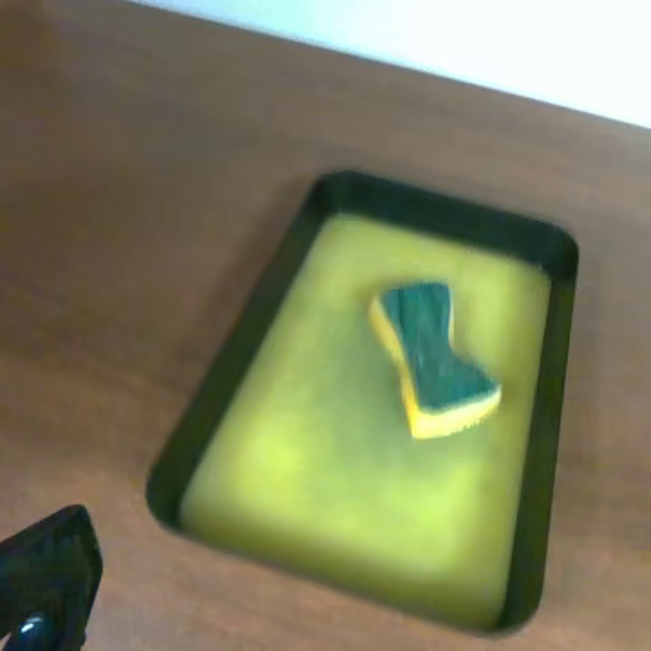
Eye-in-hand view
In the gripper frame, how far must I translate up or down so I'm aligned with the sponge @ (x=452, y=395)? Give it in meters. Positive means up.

-0.107

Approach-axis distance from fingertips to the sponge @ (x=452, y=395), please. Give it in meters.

0.209

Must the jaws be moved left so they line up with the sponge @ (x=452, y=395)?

no

